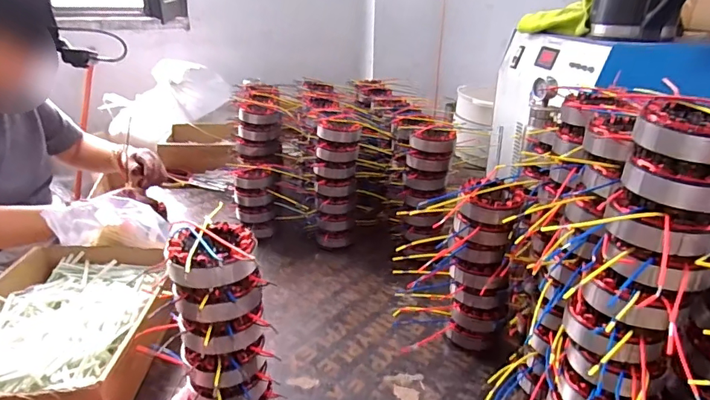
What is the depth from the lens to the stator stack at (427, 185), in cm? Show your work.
Opposite edges: (434, 124), (413, 254)
Actual span across the view ≈ 25.9 cm
Span in the image = √((434 − 413)² + (254 − 124)²) = 132 px
Focal length ≈ 450 px
Depth = focal length × actual span / span in the image = 450 × 25.9 / 132 = 88.3 cm
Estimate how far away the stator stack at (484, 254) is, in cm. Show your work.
Opposite edges: (493, 180), (467, 351)
Actual span across the view ≈ 25.0 cm
Span in the image = √((493 − 467)² + (351 − 180)²) = 173 px
Depth = focal length × actual span / span in the image = 450 × 25.0 / 173 = 65.0 cm
